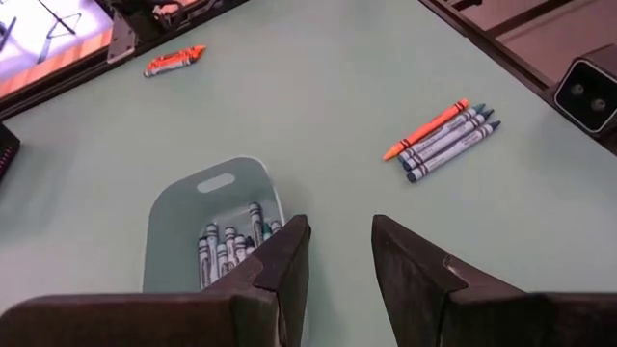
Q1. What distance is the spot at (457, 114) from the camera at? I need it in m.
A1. 0.278

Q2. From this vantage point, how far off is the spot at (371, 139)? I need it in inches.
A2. 11.6

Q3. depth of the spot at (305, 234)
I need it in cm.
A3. 8.9

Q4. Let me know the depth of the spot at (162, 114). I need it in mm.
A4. 411

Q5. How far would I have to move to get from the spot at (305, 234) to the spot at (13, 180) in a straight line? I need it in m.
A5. 0.532

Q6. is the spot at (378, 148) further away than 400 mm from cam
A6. No.

